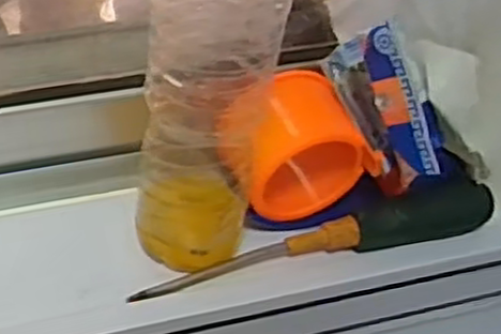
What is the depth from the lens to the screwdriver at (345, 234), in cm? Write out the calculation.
Opposite edges: (129, 295), (486, 222)
Real span parallel to the image plane ≈ 21.3 cm
Apparent span = √((486 - 129)² + (295 - 222)²) = 364 px
Focal length ≈ 780 px
Depth = focal length · real span / apparent span = 780 · 21.3 / 364 = 45.6 cm
